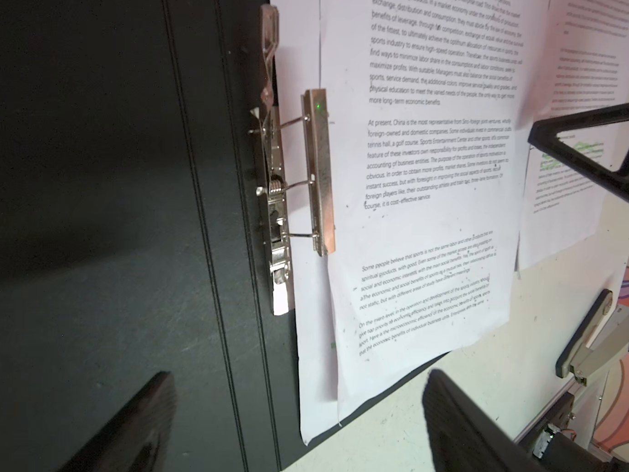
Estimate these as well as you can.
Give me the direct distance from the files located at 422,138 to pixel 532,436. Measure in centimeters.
48.9
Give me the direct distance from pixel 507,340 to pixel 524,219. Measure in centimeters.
13.3
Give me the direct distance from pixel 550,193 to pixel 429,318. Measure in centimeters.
19.0
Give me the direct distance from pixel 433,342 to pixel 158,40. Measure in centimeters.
26.9
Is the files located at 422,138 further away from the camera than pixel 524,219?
no
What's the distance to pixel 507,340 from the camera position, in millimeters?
357
